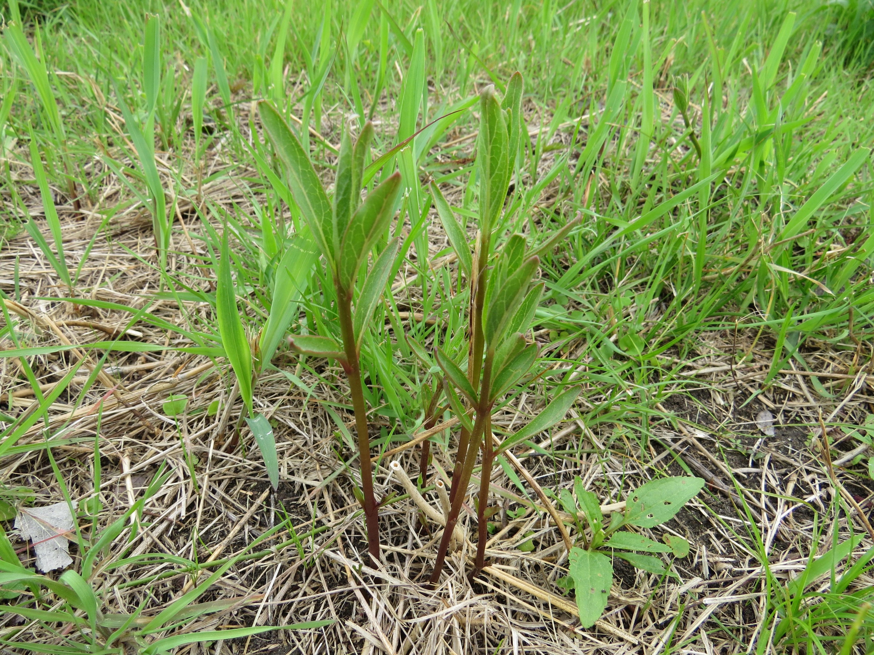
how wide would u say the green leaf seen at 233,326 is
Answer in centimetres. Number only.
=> 1.1
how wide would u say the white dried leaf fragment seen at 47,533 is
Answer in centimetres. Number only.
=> 2.3
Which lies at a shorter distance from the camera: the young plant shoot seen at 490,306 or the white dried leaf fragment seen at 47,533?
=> young plant shoot
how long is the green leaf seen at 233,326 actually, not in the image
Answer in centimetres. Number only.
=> 8.5
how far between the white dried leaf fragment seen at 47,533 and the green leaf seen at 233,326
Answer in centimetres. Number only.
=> 12.5
